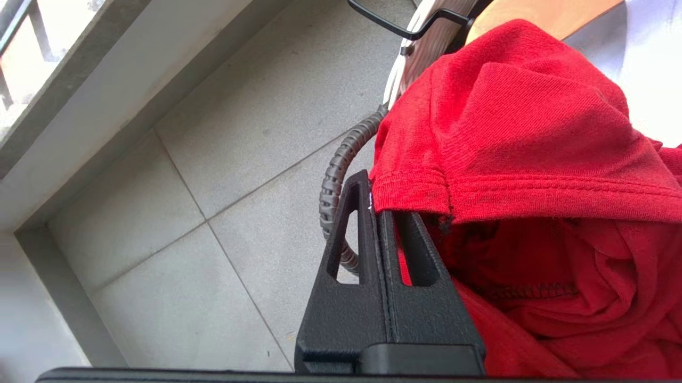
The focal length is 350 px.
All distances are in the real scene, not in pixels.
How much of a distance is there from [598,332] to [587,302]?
0.67 inches

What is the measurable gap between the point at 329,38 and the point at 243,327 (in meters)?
0.669

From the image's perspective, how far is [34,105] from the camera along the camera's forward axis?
47.9 cm

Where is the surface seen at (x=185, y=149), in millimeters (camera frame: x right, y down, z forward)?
(-337, -106, 748)

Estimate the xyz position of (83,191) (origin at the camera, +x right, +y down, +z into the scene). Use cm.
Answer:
(-68.6, -1.8, 91.6)

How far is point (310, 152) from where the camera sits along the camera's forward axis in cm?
64.2

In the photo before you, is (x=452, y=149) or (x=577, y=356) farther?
(x=577, y=356)

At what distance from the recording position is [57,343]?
96.5 centimetres

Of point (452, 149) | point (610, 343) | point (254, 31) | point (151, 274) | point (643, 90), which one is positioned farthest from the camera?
point (151, 274)

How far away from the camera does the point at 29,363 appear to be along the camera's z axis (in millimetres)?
906

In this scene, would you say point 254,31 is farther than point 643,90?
Yes

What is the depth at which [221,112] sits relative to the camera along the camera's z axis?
690 millimetres

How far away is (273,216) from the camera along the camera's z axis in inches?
28.05

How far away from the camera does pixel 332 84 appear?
59.7 cm

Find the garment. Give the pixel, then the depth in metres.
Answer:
[511, 160], 0.109 metres

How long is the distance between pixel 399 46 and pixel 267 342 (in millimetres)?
698

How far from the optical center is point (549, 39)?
0.501 ft

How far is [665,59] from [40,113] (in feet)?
2.271
